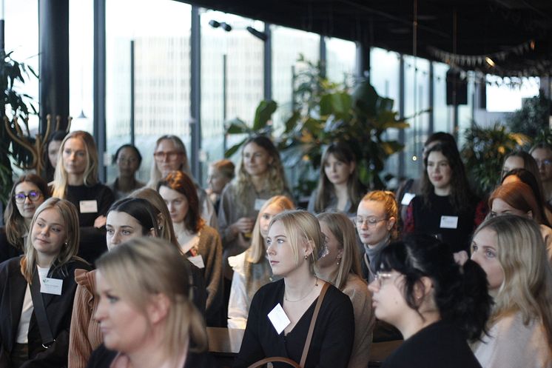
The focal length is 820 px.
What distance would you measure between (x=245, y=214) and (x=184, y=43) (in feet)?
14.0

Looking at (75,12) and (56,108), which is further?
(75,12)

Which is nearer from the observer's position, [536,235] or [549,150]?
[536,235]

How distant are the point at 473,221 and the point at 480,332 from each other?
350 centimetres

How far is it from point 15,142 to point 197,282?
2639 millimetres

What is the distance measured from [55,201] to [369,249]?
1898mm

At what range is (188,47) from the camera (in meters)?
10.4

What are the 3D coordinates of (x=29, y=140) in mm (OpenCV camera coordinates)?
(-1914, -339, 6355)

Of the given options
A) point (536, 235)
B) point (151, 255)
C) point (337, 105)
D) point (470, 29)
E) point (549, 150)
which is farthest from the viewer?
point (470, 29)

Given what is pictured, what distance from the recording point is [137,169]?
6.98 meters

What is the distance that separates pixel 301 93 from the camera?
39.3ft

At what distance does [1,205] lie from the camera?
6.32m

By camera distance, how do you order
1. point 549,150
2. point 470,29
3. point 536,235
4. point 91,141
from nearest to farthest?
point 536,235, point 91,141, point 549,150, point 470,29

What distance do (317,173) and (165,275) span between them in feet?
32.6

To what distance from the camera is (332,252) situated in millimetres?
4262

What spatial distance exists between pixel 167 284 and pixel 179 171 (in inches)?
140

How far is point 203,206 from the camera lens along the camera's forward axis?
6.44m

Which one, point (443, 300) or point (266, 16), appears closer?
point (443, 300)

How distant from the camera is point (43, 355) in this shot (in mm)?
4148

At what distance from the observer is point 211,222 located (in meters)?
6.35

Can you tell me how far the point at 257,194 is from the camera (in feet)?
22.1

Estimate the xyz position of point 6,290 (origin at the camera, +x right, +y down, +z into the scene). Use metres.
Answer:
(-1.43, 0.57, 4.36)

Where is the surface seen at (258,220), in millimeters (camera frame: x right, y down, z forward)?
(-115, 240, 5414)
